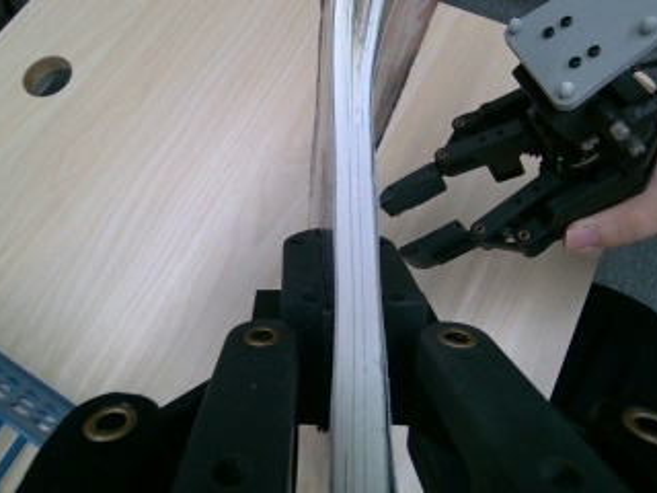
the magazine at (354, 185) depth from viewpoint	0.084 meters
distance camera to the spot at pixel (68, 364)	0.326 meters
d(the magazine at (354, 185), the spot at pixel (288, 370))	0.037 meters
the spot at pixel (343, 432) to the spot at pixel (540, 247) straight line	0.200 meters
measured distance the spot at pixel (590, 278) to the spot at pixel (360, 107)	0.330 meters
the spot at pixel (288, 370) depth from viewpoint	0.066 meters
